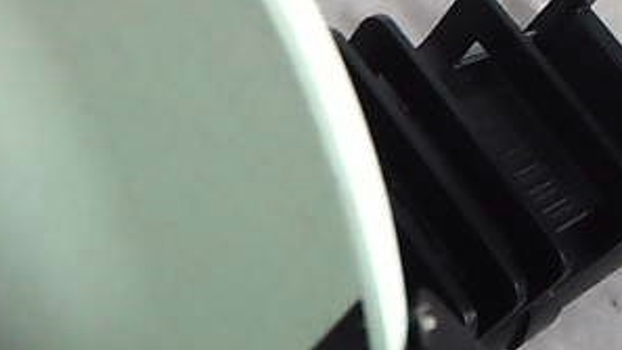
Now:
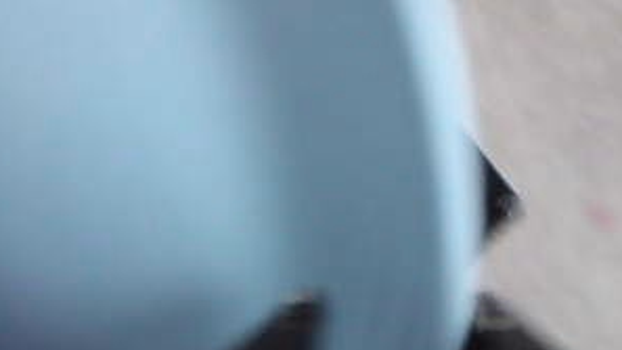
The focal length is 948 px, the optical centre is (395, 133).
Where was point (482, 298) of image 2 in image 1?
on the gripper
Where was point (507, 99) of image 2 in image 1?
out of view
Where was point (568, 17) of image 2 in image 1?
out of view
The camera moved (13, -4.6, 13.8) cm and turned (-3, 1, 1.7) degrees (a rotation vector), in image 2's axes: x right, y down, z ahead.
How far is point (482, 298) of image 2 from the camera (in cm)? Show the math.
Match in image 1: it moves with the camera, so can't triangulate
Depth by eye ≈ 13.9 cm
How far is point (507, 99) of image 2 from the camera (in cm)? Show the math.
Match in image 1: out of view, so can't triangulate
Depth by eye ≈ 40.9 cm
